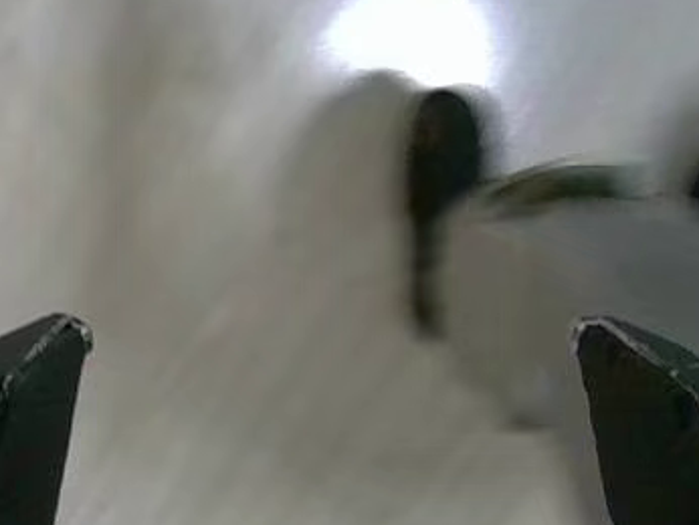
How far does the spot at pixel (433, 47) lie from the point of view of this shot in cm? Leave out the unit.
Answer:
56.8
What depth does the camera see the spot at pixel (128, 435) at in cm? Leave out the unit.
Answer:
66.3
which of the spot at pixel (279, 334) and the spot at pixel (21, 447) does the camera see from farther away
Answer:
spot at pixel (279, 334)
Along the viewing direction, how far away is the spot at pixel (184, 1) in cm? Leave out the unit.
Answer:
55.5
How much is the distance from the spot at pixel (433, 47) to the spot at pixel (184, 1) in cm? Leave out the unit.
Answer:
17.2
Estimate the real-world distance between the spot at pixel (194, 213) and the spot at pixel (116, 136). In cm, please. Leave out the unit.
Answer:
8.2
